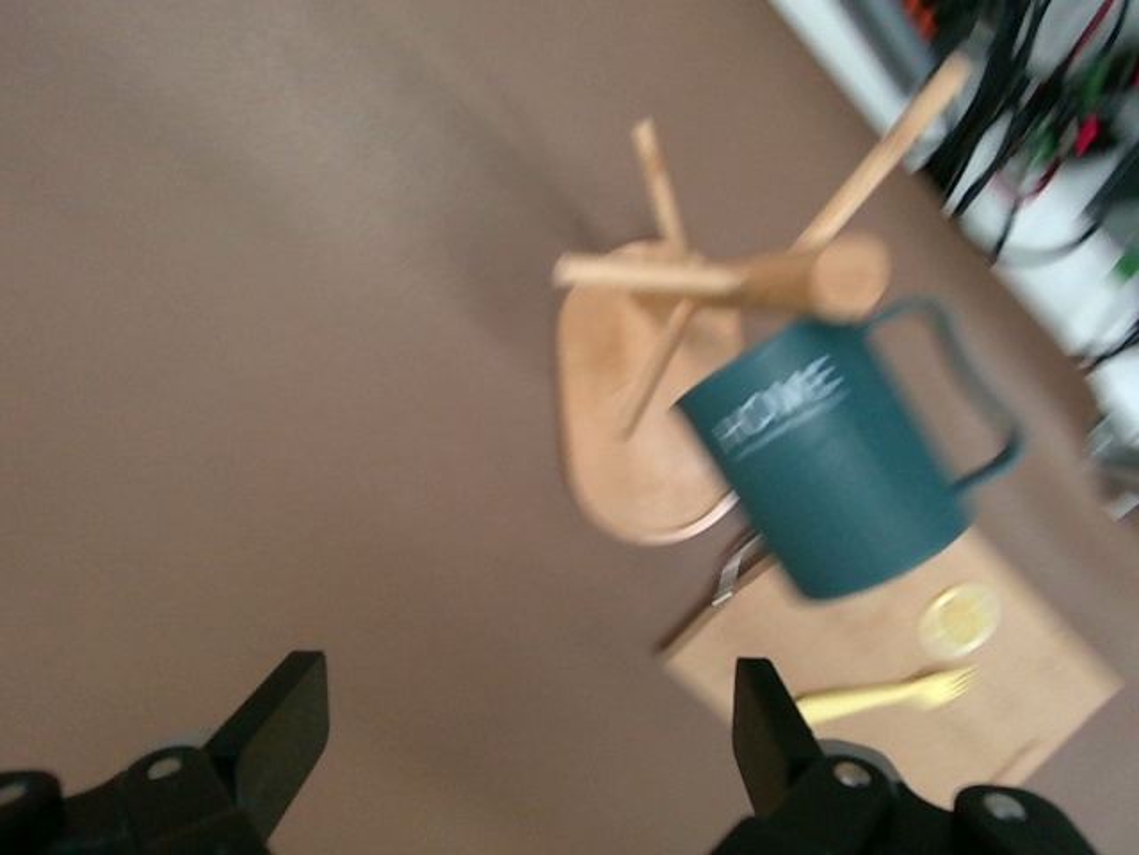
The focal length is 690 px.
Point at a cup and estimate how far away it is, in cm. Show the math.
Location: (837, 467)
Edge pixels: (792, 327), (936, 554)
Apparent span = √((936 - 792)² + (554 - 327)²) = 269 px
Actual span ≈ 9.6 cm
Distance = focal length × actual span / apparent span = 690 × 9.6 / 269 = 24.6 cm
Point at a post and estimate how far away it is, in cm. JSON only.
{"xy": [810, 278], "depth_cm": 22.4}
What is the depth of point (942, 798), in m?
0.59
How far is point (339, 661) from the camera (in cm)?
51.6
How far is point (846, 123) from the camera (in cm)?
49.5
